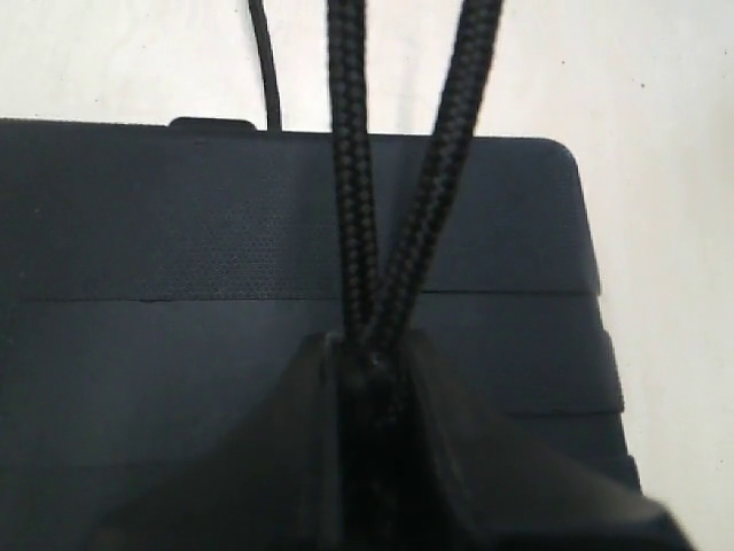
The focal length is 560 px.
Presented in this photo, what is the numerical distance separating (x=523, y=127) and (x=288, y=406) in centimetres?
23.6

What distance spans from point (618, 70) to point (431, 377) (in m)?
0.277

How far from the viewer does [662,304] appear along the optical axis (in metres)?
0.261

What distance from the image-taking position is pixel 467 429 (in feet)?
0.252

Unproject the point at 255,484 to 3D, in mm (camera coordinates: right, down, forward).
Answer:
(-12, 26, 64)

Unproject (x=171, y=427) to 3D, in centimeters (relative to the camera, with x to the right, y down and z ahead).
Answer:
(-4.7, 4.3, 13.9)

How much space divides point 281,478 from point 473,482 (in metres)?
0.022

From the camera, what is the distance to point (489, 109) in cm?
28.6

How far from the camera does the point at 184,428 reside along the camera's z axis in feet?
0.457

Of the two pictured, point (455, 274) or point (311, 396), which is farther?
point (455, 274)

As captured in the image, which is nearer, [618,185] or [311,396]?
[311,396]

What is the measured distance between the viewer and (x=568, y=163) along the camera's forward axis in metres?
0.186

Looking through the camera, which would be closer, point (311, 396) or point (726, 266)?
point (311, 396)

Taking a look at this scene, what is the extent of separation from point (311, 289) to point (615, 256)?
17.2 centimetres

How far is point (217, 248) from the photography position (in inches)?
6.13

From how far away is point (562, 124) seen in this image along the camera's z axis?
29.0cm

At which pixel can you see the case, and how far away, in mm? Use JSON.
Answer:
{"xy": [172, 230], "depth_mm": 156}

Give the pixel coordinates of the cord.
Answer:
[357, 173]

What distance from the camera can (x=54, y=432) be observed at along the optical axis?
0.135 metres
